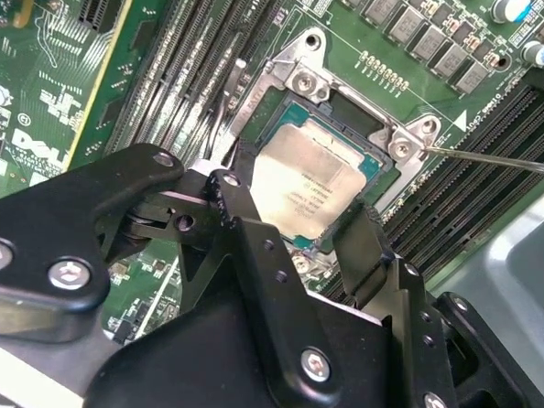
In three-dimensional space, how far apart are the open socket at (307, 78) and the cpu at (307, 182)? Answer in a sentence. The distance separating the open socket at (307, 78) and the cpu at (307, 182) is roughly 4.1 cm.
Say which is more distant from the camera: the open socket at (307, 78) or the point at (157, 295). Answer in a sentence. Depth comparison of the open socket at (307, 78) and the point at (157, 295): the farther is the point at (157, 295).
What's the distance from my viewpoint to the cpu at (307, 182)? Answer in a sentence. The z-distance from the camera to the cpu at (307, 182) is 15.1 cm.
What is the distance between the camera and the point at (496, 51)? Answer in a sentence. Measured from the camera, the point at (496, 51) is 13.0 cm away.
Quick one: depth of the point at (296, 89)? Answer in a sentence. The camera sees the point at (296, 89) at a depth of 13.4 cm.
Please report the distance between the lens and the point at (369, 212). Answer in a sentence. The photo places the point at (369, 212) at a depth of 14.9 cm.
